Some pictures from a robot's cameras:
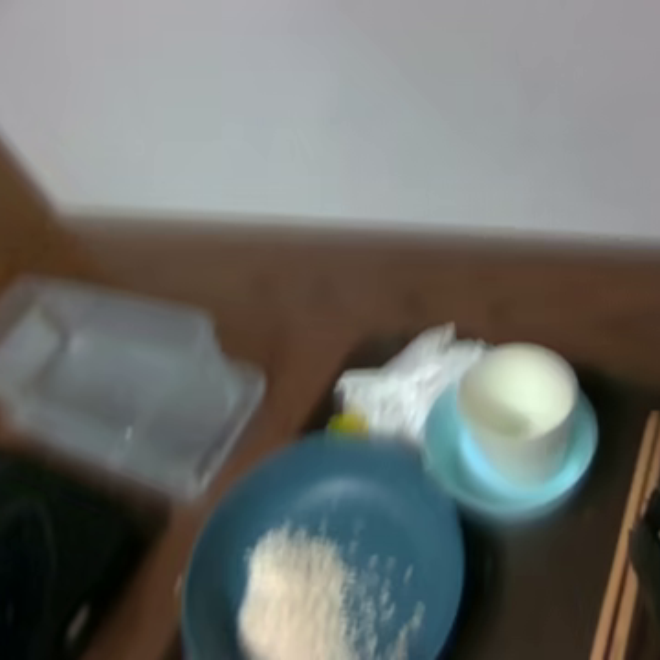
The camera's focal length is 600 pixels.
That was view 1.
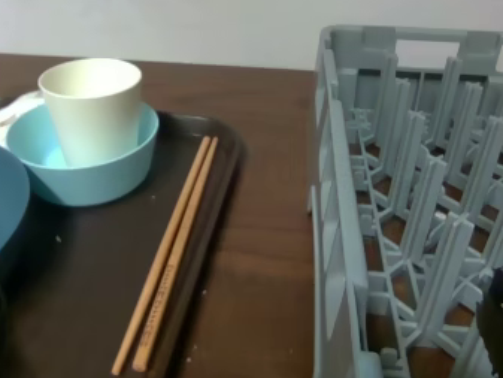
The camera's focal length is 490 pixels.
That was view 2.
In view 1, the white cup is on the right.
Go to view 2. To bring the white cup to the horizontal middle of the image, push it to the right.
